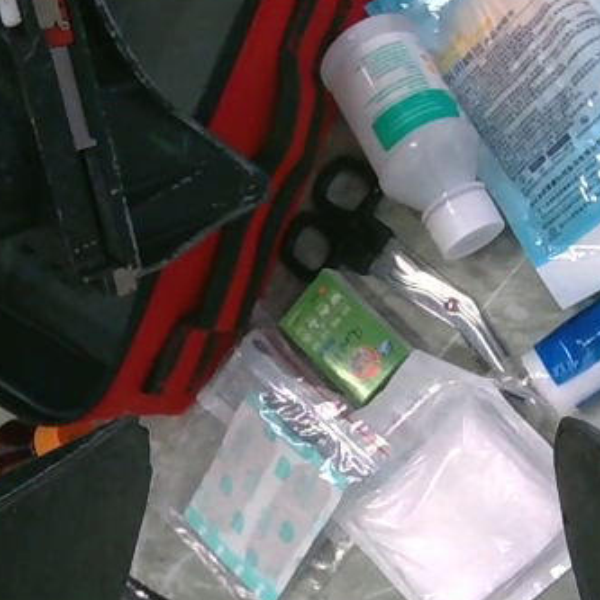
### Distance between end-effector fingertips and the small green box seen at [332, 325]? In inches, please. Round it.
About 7 inches.

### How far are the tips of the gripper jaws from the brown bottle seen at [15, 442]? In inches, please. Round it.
About 11 inches.

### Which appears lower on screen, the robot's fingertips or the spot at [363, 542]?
The spot at [363, 542].

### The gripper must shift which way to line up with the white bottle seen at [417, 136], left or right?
Right.

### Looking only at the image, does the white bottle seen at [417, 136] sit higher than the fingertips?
Yes.

